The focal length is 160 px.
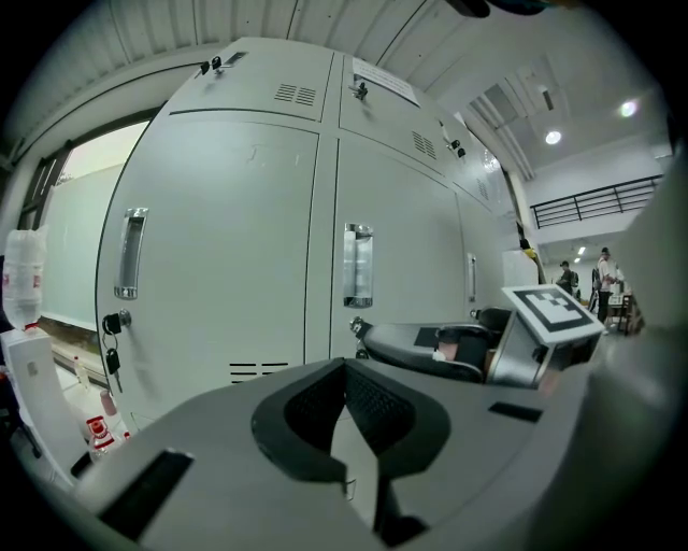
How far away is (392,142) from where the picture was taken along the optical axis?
0.841ft

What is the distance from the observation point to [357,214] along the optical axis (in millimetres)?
214

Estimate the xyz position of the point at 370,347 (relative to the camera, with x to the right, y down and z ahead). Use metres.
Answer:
(0.026, 0.064, 0.143)

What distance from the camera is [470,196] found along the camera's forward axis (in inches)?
13.85

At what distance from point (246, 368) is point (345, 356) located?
0.393ft

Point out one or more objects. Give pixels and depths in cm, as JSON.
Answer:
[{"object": "handle", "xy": [358, 265], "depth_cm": 21.0}]

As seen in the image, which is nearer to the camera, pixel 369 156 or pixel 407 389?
pixel 407 389

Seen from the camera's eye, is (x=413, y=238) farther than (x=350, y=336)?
Yes

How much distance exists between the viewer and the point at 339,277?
0.20 meters

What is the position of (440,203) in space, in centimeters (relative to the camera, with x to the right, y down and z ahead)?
(20.1, -15.2, 28.9)

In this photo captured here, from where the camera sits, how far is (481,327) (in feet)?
0.30

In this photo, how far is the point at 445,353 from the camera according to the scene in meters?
0.10

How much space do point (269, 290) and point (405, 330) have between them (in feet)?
0.47

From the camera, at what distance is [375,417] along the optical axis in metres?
0.07

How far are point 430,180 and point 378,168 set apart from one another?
0.441ft

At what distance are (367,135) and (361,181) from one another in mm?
114

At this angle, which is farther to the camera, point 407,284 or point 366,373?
point 407,284

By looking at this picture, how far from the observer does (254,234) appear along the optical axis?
0.543ft
